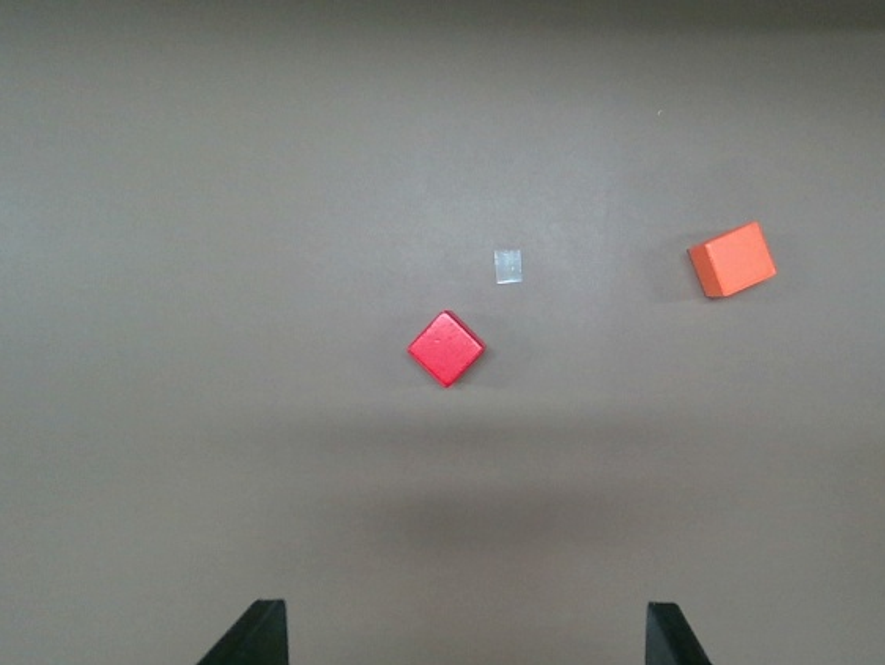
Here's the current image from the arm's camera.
- If the arm was aimed at the red block at (448, 347) but stopped at the orange cube at (734, 260), on which side of its target did it miss, right or left?
(A) left
(B) right
- (B) right
- Would the orange cube at (734, 260) sit on the left once the photo is rotated through 180 degrees?
(A) yes
(B) no
- (A) yes
